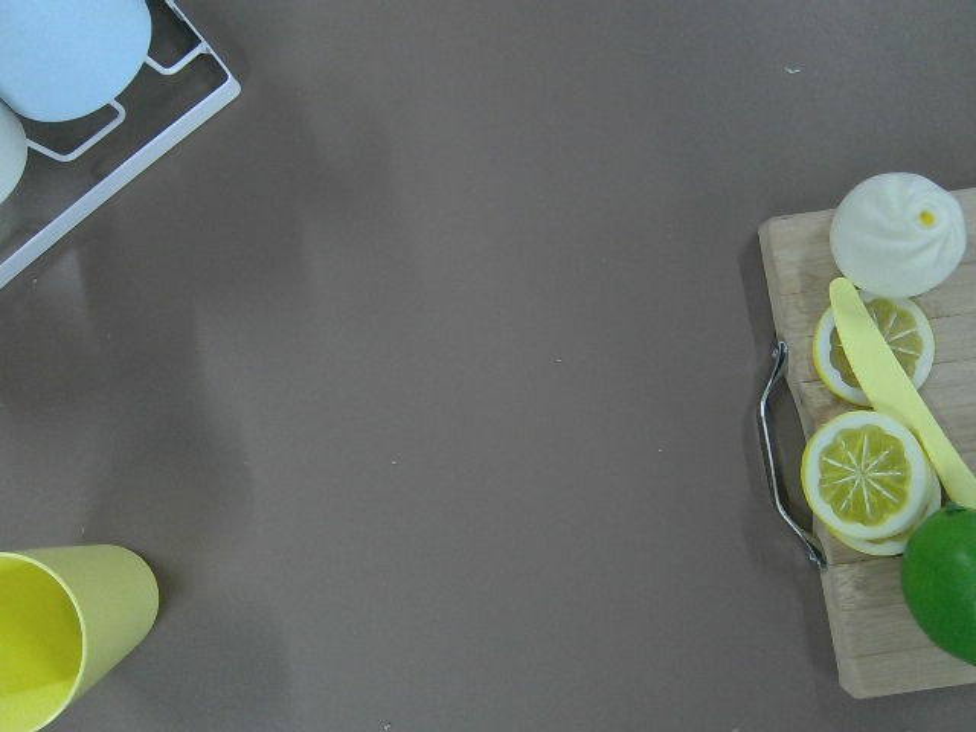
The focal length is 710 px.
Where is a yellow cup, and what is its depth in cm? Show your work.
Position in the image: (63, 626)
Edge pixels: (80, 546), (80, 696)
Apparent size = 696 - 546 = 150 px
Actual size: about 6.8 cm
Distance from the camera = focal length * actual size / apparent size = 710 * 6.8 / 150 = 32.2 cm
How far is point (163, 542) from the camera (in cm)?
36.8
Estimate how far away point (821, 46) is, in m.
0.377
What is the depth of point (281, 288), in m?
0.377
